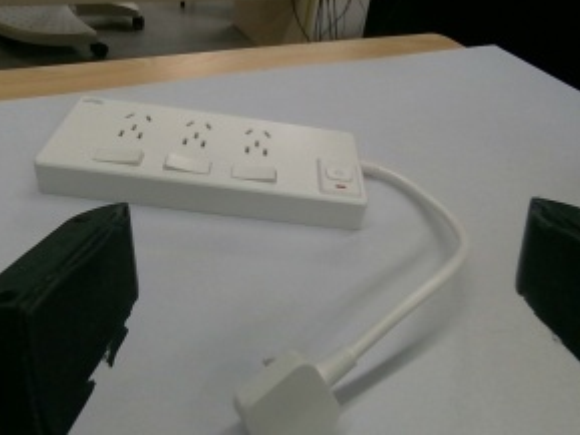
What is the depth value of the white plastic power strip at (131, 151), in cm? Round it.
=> 28 centimeters from the camera.
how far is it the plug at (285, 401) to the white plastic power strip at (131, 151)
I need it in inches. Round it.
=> 7 inches
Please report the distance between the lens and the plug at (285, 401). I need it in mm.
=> Looks like 173 millimeters.
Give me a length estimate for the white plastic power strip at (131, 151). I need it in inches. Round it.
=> Looks like 8 inches.
